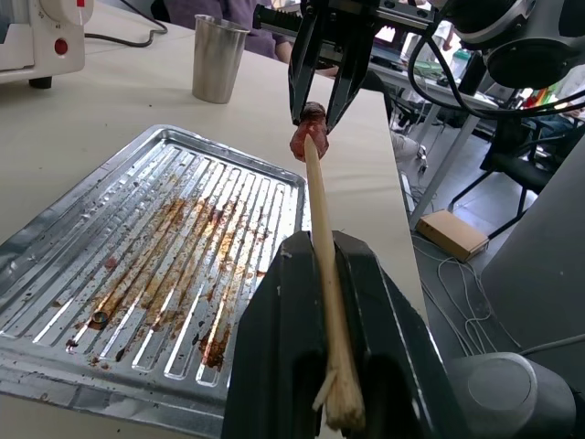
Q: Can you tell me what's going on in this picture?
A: A robot gripper holds a wooden stick with a piece of reddish food at its far end, which another gripper is pinching, beside a stained metal tray on a pale table.
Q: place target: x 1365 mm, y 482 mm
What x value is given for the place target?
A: 1365 mm
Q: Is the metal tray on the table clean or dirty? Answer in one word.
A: Dirty
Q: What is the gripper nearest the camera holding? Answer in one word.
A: Skewer
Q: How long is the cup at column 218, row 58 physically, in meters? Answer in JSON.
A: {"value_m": 0.101}
